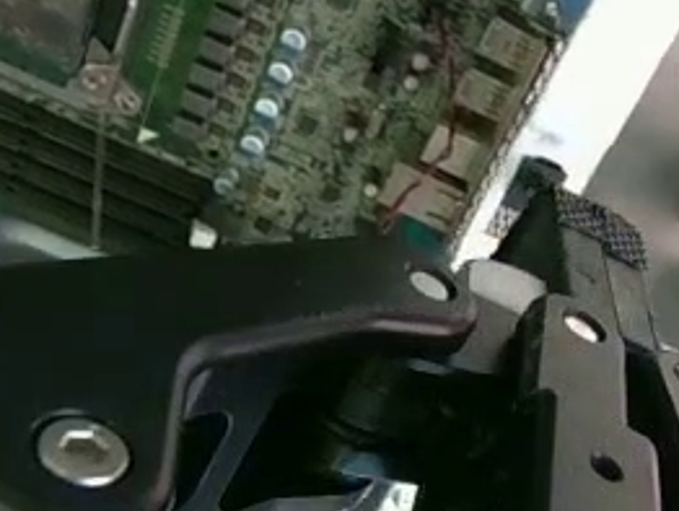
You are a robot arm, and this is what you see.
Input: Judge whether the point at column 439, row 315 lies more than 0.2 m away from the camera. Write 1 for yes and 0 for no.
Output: 0
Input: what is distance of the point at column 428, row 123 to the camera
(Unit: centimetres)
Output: 35.7 cm.
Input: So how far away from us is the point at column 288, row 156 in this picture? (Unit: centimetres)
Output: 37.4 cm.
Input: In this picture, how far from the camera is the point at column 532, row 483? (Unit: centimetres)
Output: 8.8 cm.
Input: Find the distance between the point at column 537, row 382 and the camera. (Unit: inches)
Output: 4.0 in.
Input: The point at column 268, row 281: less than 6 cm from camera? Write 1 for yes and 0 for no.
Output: 0
